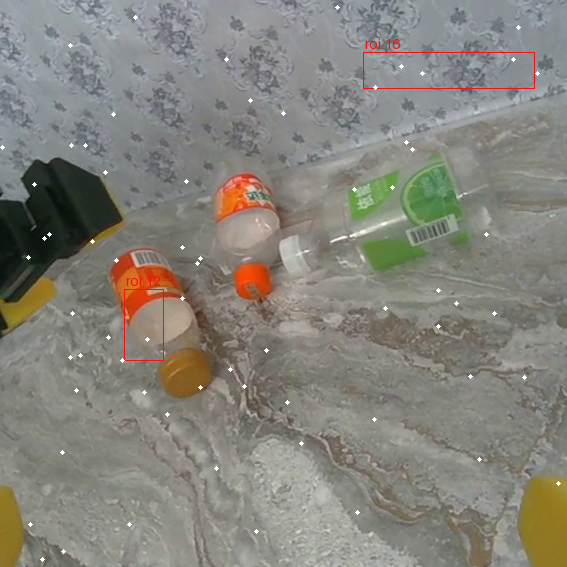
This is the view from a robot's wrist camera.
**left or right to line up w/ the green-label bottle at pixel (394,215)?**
Right

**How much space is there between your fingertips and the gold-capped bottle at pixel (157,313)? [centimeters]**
35.8 centimeters

